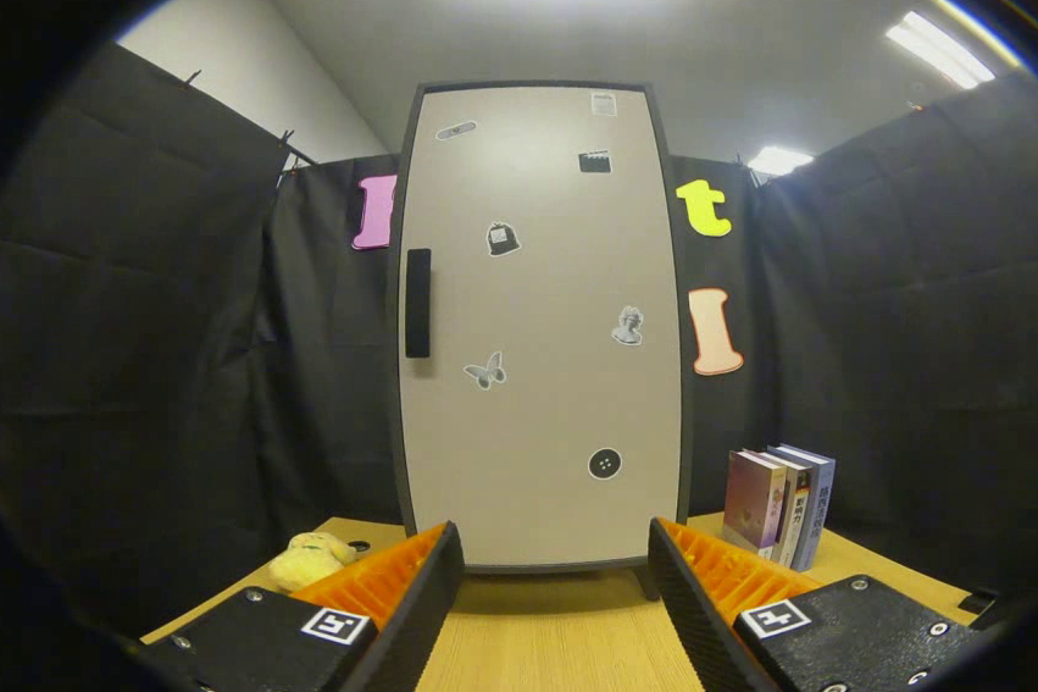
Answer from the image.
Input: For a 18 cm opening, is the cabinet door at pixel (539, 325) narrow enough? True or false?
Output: false
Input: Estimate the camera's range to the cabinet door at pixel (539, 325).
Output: The cabinet door at pixel (539, 325) lies at roughly 18.5 in from the camera.
